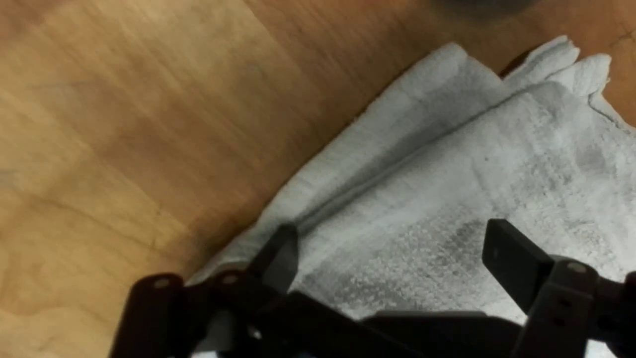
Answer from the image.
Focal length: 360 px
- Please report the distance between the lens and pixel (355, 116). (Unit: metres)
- 0.152 m or so.
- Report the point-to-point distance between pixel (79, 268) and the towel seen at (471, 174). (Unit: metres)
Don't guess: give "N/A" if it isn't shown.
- Best guess: 0.166 m.
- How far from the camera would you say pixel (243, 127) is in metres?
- 0.145 m, roughly.
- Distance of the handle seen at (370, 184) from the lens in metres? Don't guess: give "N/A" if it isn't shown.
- N/A
